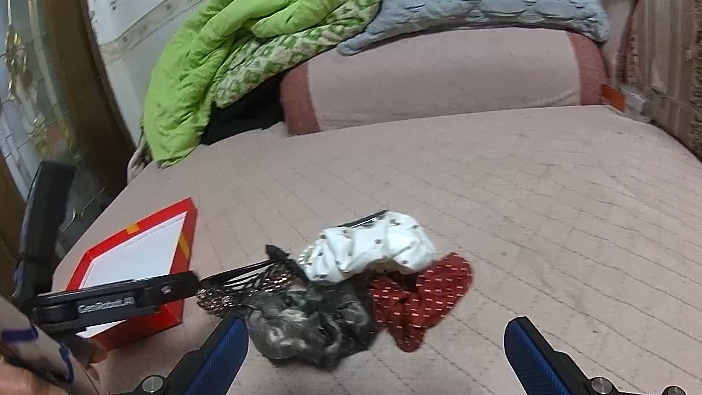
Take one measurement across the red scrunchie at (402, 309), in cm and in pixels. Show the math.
Real size ≈ 6.7 cm
Edge pixels: (383, 327), (443, 257)
Size in pixels = √((443 - 383)² + (327 - 257)²) = 92 px
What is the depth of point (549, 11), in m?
0.489
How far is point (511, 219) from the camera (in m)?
0.299
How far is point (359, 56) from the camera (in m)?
0.615
